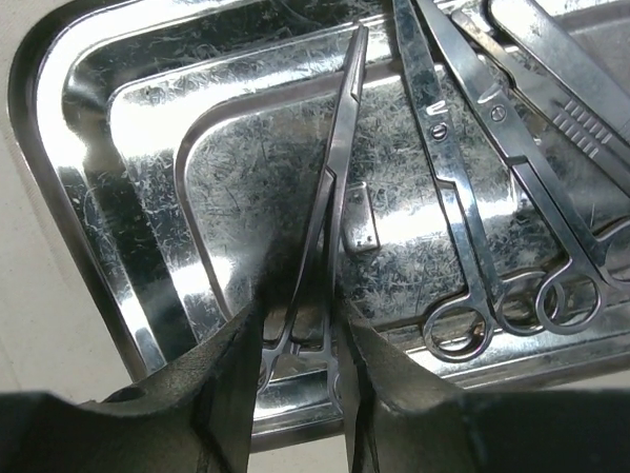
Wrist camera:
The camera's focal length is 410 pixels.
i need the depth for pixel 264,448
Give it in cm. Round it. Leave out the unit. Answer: 16
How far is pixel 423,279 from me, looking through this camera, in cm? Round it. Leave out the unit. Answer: 14
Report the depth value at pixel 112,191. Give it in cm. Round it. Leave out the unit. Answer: 13
